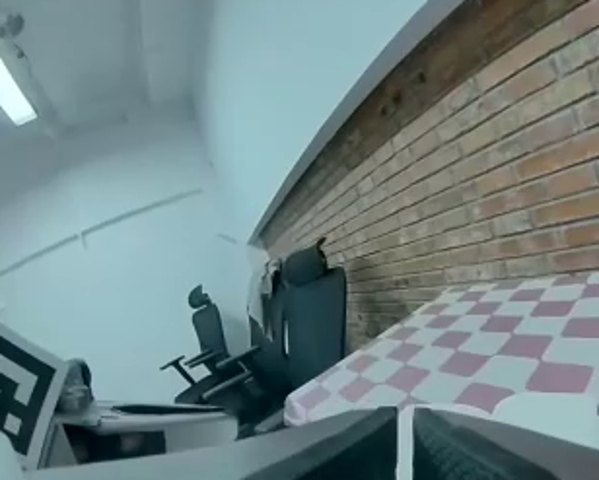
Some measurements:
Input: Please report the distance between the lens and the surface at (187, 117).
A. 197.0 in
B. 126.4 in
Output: B.
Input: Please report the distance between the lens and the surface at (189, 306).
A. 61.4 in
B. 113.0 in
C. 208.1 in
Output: B.
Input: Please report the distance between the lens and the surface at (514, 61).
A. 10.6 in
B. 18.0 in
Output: B.
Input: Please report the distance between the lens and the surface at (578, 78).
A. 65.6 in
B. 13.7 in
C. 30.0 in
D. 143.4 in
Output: B.
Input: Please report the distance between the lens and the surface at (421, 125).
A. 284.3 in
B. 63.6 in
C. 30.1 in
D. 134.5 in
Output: C.
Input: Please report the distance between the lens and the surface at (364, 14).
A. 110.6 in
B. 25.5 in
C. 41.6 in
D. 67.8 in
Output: B.
